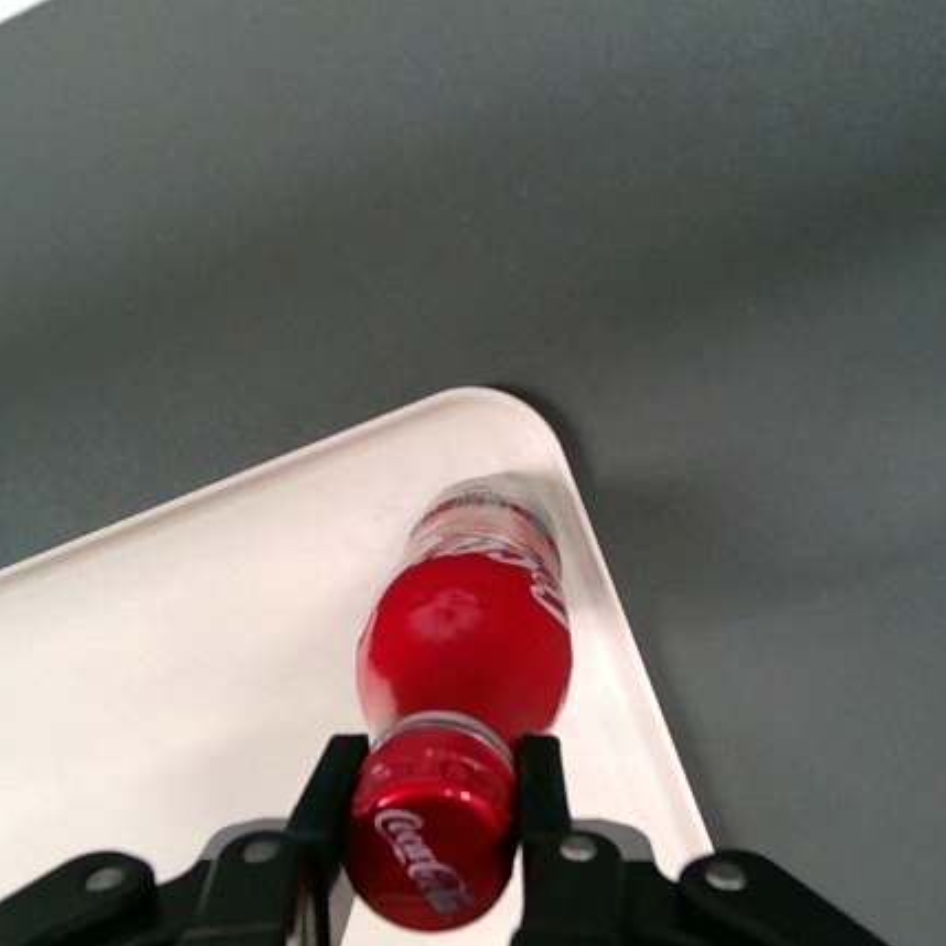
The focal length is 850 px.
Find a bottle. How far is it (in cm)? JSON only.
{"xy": [466, 645], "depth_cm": 17.9}
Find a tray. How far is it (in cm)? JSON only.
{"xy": [137, 691], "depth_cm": 33.1}
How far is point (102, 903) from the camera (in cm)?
9.9
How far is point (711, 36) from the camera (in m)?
0.291
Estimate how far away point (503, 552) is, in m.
0.208
